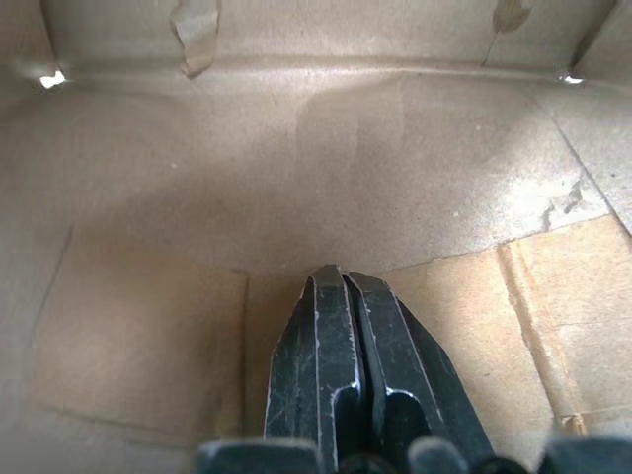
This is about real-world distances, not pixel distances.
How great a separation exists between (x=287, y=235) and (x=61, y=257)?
0.190ft

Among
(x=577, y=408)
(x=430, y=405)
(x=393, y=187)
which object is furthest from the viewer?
(x=393, y=187)

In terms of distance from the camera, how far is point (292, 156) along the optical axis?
12.3 centimetres

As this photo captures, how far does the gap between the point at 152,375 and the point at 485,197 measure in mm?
103

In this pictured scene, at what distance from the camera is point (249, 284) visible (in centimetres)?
10.2

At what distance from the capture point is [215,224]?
110 millimetres

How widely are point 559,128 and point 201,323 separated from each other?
0.131 meters

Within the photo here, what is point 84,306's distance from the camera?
0.093 metres

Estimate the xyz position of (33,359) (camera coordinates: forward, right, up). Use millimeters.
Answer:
(85, -61, -27)

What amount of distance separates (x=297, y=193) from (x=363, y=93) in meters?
0.047

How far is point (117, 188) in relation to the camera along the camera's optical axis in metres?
0.111

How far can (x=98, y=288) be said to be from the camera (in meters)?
0.096

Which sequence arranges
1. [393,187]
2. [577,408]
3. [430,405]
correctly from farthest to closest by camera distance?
[393,187] → [577,408] → [430,405]

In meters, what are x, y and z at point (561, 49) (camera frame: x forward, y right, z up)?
(0.143, 0.092, 0.070)

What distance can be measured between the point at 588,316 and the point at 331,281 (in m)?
0.069

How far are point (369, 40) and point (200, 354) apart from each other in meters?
0.113

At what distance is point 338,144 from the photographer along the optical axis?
12.6 cm

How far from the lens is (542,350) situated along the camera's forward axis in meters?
0.095

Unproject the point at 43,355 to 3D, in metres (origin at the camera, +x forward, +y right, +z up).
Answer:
(0.086, -0.060, -0.026)

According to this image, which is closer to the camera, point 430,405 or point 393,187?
point 430,405

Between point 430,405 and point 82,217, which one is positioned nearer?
point 430,405

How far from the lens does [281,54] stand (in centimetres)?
13.4
